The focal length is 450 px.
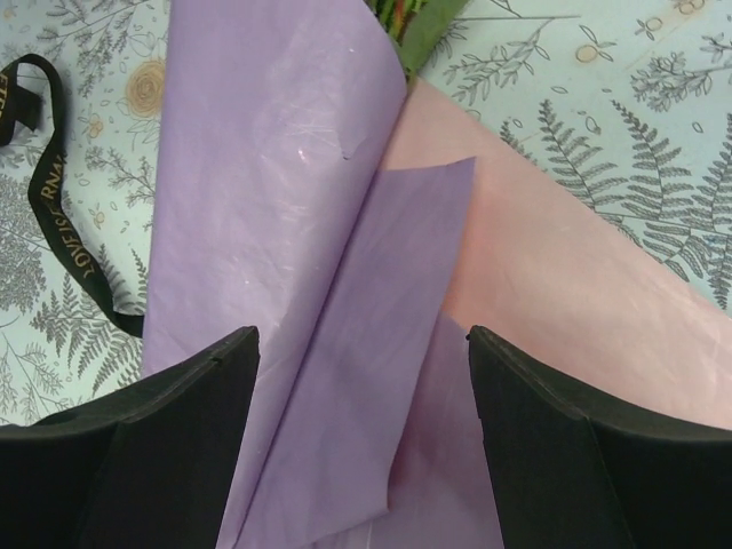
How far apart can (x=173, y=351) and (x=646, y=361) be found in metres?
0.214

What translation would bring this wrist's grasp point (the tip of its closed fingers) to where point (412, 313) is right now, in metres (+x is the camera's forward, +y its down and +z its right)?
(0.051, -0.004, 0.022)

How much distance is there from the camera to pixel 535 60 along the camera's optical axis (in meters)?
0.209

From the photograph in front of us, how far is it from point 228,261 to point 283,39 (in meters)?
0.103

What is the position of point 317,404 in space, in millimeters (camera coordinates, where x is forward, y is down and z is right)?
(219, 61, -24)

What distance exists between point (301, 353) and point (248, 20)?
0.157 metres

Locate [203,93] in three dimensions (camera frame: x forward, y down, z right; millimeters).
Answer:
(213, -89, -78)

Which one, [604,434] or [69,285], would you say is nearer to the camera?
[604,434]

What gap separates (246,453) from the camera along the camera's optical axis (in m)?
0.209

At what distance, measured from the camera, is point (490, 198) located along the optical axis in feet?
0.674

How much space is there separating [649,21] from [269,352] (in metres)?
0.225

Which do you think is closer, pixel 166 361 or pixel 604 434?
pixel 604 434

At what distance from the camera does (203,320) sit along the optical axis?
218mm

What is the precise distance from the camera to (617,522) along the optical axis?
2.52 inches

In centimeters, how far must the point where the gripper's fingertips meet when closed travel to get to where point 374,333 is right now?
5.9

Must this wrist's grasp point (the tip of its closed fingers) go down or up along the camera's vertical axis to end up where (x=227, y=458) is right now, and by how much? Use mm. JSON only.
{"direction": "down", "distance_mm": 28}

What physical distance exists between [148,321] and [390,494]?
0.149 meters

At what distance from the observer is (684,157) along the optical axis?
185 millimetres

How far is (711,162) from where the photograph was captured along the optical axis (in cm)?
18.1

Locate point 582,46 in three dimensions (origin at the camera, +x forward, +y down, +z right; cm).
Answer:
(20.2, -10.6, 9.8)

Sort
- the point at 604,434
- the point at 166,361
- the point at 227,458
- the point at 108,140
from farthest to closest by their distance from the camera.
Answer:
the point at 108,140 > the point at 166,361 > the point at 227,458 > the point at 604,434

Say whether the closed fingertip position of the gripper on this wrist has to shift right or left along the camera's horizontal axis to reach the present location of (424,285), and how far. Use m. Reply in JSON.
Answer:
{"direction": "right", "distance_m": 0.027}

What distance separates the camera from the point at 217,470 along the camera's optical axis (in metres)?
0.110

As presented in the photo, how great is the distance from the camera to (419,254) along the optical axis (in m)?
0.206

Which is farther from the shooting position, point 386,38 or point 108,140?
point 108,140

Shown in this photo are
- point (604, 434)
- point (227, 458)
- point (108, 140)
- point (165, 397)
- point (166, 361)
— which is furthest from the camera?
point (108, 140)

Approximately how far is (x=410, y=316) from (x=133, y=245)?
20.0cm
